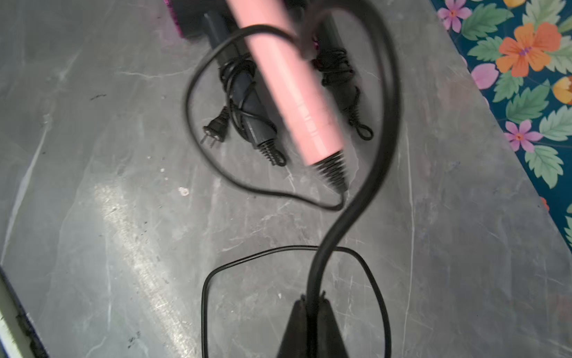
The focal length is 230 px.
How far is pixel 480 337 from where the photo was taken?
0.338 m

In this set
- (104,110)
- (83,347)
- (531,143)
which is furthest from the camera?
(531,143)

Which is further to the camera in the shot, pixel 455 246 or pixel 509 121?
pixel 509 121

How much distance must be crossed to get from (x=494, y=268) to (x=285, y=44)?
453mm

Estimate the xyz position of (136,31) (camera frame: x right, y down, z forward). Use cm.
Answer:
(-20.1, -18.7, 33.5)

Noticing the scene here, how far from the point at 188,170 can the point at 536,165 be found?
560 millimetres

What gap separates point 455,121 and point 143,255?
1.669 ft

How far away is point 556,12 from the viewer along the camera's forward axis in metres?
0.282

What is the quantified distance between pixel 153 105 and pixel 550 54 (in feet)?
1.826

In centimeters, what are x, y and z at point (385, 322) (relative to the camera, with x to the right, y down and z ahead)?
(14.4, 19.1, 32.3)

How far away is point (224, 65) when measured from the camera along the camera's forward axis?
0.956ft

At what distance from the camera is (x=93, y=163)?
306 millimetres

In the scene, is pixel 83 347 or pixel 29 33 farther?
pixel 29 33

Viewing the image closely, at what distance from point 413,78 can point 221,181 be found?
1.151 ft

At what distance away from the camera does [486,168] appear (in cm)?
38.1

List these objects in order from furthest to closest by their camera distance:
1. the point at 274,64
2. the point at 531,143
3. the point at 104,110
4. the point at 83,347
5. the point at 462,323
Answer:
the point at 531,143 → the point at 462,323 → the point at 104,110 → the point at 83,347 → the point at 274,64

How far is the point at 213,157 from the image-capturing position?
0.325 meters

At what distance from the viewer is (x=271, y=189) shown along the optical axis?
328mm

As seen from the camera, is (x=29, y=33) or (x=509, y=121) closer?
(x=29, y=33)

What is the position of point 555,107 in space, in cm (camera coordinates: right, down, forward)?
(40.6, -10.1, 31.7)

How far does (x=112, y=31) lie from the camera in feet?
1.085

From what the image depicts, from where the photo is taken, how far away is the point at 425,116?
14.86 inches

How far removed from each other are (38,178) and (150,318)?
200 mm
